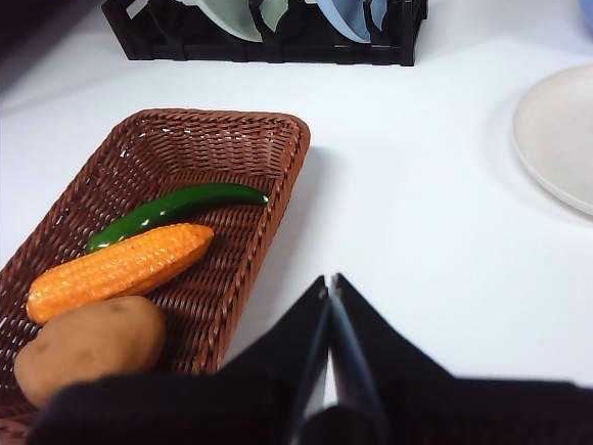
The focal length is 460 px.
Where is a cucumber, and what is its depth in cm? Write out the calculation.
Location: (178, 211)
Edges: (102, 229), (253, 188)
Size in pixels = √((253 - 102)² + (229 - 188)²) = 156 px
Physical size ≈ 12.7 cm
Distance = focal length · physical size / size in pixels = 460 · 12.7 / 156 = 37.4 cm
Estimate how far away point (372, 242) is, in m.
0.397
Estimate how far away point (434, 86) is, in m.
0.528
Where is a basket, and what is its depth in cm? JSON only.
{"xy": [260, 138], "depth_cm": 42.8}
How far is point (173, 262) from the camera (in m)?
0.349
